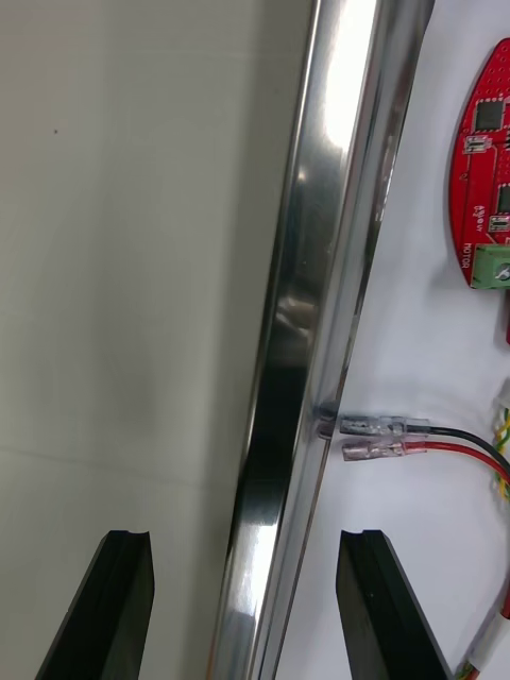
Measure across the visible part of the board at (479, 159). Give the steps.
Actual size ≈ 4.7 cm
Edge pixels: (479, 74), (479, 288)
Size in pixels = 288 - 74 = 214 px
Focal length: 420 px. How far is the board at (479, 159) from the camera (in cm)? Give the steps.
Depth = focal length * actual size / size in pixels = 420 * 4.7 / 214 = 9.2 cm
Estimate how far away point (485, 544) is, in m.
0.128
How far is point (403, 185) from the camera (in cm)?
9.8
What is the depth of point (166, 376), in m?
0.116
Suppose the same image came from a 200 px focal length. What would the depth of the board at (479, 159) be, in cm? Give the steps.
Depth = focal length * actual size / size in pixels = 200 * 4.7 / 214 = 4.4 cm
